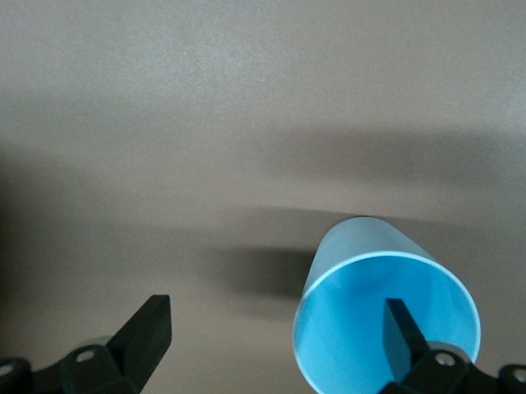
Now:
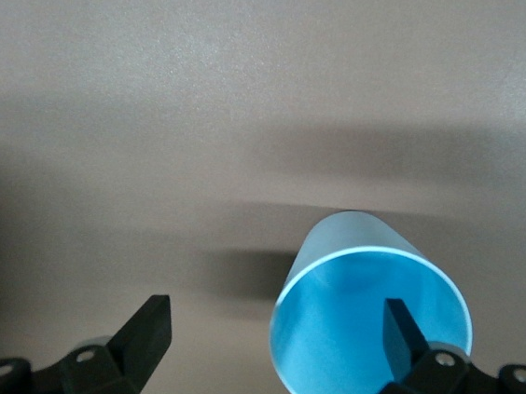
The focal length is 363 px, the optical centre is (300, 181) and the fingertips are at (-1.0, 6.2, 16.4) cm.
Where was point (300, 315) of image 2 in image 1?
[319, 316]
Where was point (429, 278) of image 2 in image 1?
[439, 281]
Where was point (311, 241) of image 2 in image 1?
[327, 245]
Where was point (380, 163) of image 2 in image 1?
[393, 171]
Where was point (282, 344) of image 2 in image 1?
[304, 343]
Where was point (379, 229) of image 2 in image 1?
[392, 235]
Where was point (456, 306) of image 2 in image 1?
[466, 309]
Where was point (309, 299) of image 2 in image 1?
[326, 301]
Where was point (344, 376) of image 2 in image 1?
[358, 375]
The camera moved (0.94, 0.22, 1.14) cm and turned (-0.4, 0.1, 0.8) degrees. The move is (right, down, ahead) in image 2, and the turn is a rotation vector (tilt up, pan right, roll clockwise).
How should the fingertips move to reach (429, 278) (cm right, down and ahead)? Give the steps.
Match in image 1: (439, 281)
Lens distortion: small
Without the rotation = (439, 281) rotated by (0.4, -0.1, -0.8) degrees = (439, 276)
Disparity in x = 439 − 429 = 10 px
Pixels from centre = 439 − 300 = 139 px
Depth = (focal length × move right − pixels from centre × move ahead) ÷ disparity = (363 × 0.94 − 139 × 1.14) ÷ 10 = (341.22 − 158.46) ÷ 10 = 182.76 ÷ 10 = 18.3 cm
Right of the camera = (x − centre x) × depth ÷ focal length = (429 − 300) × 18.3 ÷ 363 = 6.5 cm
Down from the camera = (y − centre y) × depth ÷ focal length = (278 − 181) × 18.3 ÷ 363 = 4.9 cm
Offset = (right, down, depth) − fingertips = (6.5, 4.9, 18.3) − (-1.0, 6.2, 16.4) = (7.5, -1.3, 1.9) cm
Between the fingers? no
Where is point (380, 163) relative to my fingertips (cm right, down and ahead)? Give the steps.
Match in image 1: (393, 171)
Lens distortion: small
Without the rotation = (393, 171) rotated by (0.4, -0.1, -0.8) degrees = (392, 167)
Disparity in x = 392 − 380 = 12 px
Pixels from centre = 392 − 300 = 92 px
Depth = (focal length × move right − pixels from centre × move ahead) ÷ disparity = (363 × 0.94 − 92 × 1.14) ÷ 12 = (341.22 − 104.88) ÷ 12 = 236.34 ÷ 12 = 19.7 cm
Right of the camera = (x − centre x) × depth ÷ focal length = (380 − 300) × 19.7 ÷ 363 = 4.3 cm
Down from the camera = (y − centre y) × depth ÷ focal length = (163 − 181) × 19.7 ÷ 363 = -1.0 cm
Offset = (right, down, depth) − fingertips = (4.3, -1.0, 19.7) − (-1.0, 6.2, 16.4) = (5.3, -7.2, 3.3) cm
Between the fingers? no
